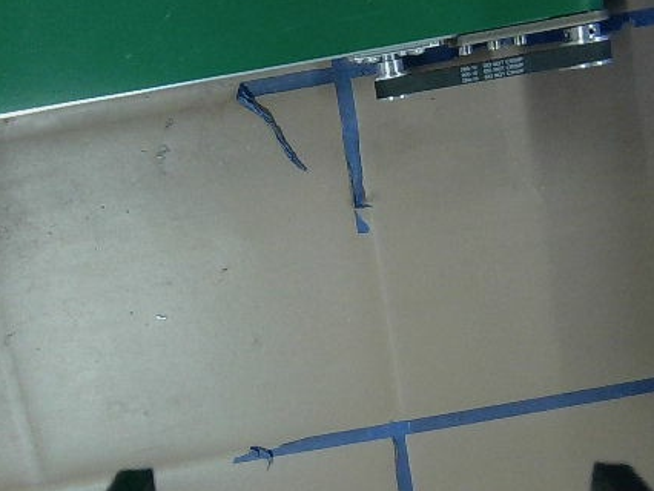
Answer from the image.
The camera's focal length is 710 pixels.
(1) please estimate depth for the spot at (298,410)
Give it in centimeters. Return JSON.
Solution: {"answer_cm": 48.3}
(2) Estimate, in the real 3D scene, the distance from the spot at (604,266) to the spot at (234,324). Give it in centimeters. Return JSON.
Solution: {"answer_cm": 24.4}
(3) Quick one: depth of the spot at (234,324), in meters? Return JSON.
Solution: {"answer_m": 0.469}
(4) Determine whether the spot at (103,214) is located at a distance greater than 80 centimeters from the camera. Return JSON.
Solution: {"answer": false}
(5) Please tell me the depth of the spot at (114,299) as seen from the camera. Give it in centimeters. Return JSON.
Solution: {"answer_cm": 46.2}
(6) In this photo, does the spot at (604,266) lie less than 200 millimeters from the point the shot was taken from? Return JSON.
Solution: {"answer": false}
